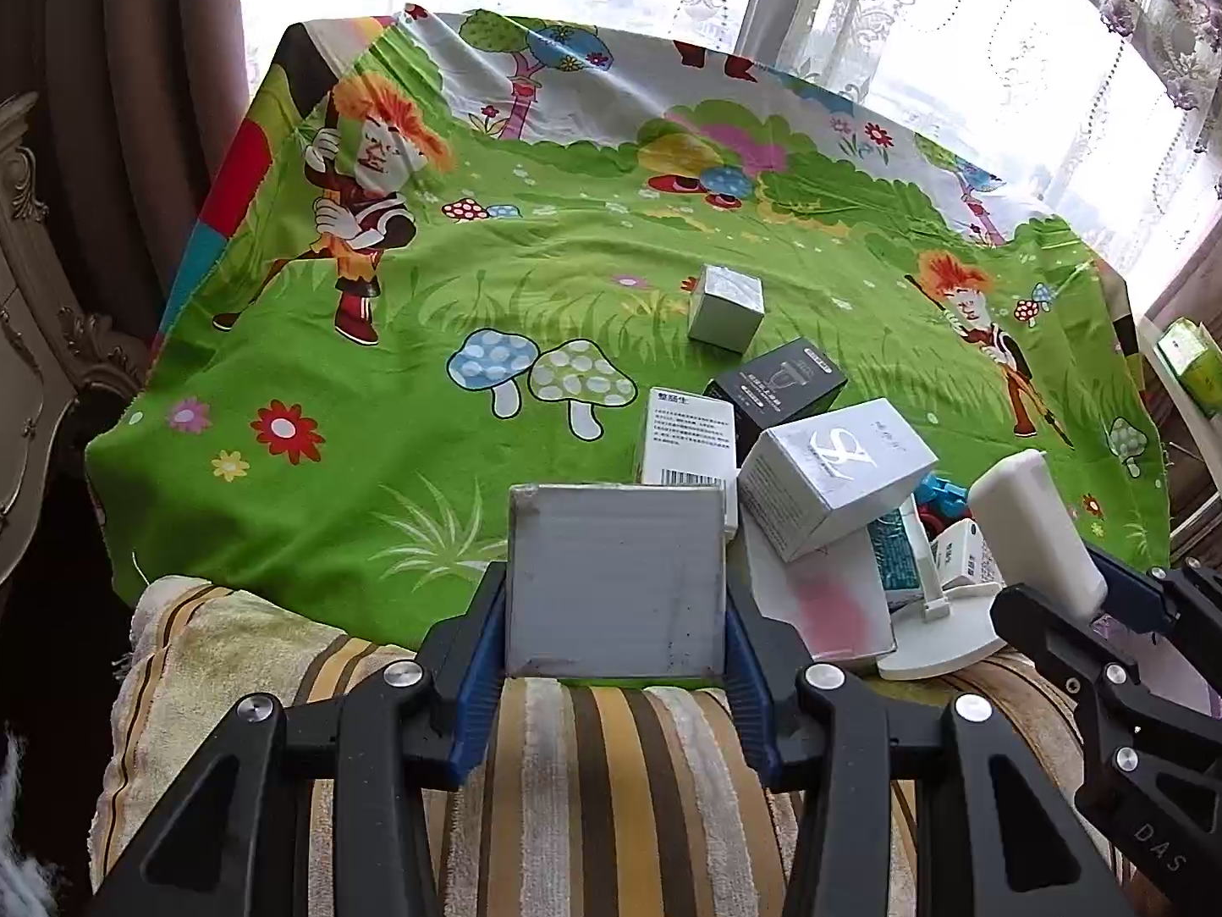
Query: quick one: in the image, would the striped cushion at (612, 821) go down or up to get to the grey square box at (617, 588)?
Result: up
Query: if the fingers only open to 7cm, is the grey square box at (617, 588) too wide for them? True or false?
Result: false
